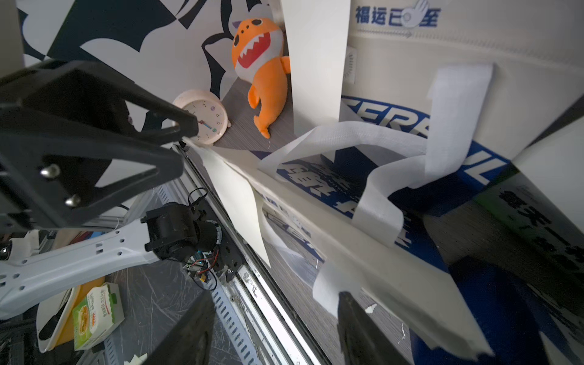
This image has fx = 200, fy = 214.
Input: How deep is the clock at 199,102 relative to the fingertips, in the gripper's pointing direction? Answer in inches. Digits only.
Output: 16.0
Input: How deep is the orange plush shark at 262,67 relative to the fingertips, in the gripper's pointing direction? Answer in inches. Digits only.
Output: 16.3
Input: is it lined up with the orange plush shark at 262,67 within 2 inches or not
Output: no
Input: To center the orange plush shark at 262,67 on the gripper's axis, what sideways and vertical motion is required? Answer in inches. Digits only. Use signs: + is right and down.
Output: [-1.7, -4.0]
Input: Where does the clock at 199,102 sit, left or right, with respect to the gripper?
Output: left
